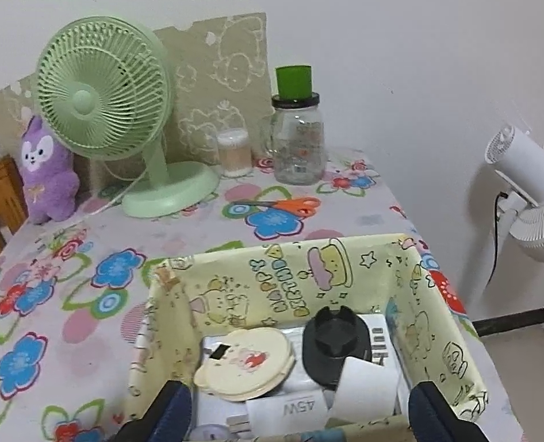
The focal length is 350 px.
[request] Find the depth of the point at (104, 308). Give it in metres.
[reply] Estimated at 0.370 m.
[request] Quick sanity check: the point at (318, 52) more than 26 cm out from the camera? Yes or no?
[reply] Yes.
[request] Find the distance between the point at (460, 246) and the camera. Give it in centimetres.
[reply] That's 81.7 cm.
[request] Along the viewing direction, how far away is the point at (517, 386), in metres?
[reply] 0.875 m from the camera.
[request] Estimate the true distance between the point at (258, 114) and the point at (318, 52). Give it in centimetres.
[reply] approx 15.9 cm
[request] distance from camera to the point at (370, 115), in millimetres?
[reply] It's 647 mm away.
